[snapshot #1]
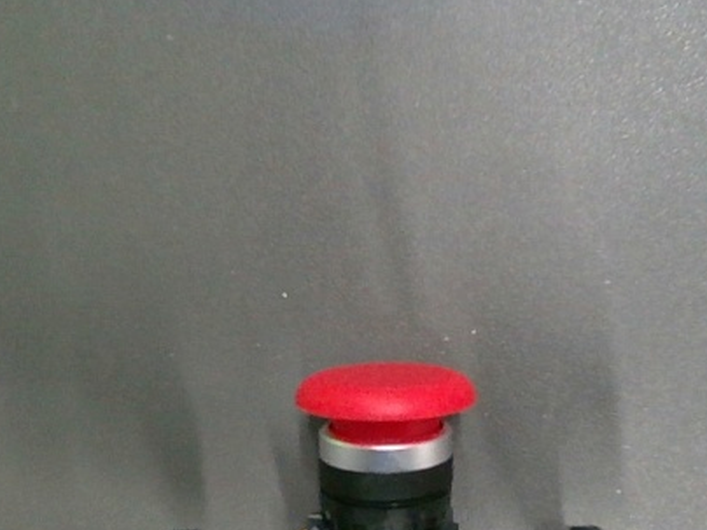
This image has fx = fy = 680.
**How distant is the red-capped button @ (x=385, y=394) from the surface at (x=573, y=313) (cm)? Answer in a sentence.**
The distance is about 5.2 cm.

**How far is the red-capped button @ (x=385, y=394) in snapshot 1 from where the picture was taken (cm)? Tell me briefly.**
About 13.4 cm from the camera.

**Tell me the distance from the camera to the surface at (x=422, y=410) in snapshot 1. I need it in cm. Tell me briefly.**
13.3 cm, roughly.

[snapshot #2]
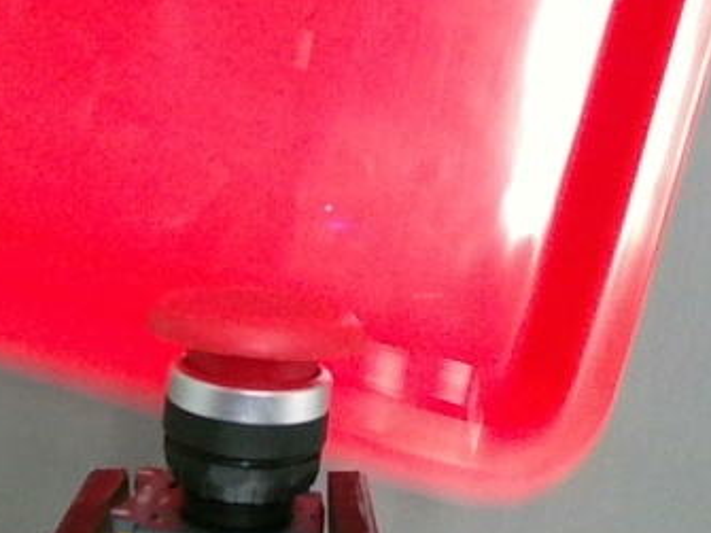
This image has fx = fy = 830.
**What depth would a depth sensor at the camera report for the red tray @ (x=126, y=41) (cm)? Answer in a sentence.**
It's 27.0 cm away.

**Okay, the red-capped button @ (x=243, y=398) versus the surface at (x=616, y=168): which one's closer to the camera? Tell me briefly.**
Going with the red-capped button @ (x=243, y=398).

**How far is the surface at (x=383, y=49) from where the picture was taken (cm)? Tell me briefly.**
27.0 cm, roughly.

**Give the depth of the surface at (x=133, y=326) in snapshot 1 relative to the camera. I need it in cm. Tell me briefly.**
Roughly 18.0 cm from the viewpoint.

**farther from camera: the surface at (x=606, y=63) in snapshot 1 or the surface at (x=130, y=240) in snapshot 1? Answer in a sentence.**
The surface at (x=130, y=240) in snapshot 1 lies farther out.

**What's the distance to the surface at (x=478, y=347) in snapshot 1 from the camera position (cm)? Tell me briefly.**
Close to 16.1 cm.

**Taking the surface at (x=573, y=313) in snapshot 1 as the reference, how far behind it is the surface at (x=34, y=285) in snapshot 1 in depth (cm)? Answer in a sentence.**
Depth difference is 3.1 cm.

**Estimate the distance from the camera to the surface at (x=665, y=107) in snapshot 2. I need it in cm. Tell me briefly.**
Looks like 24.7 cm.

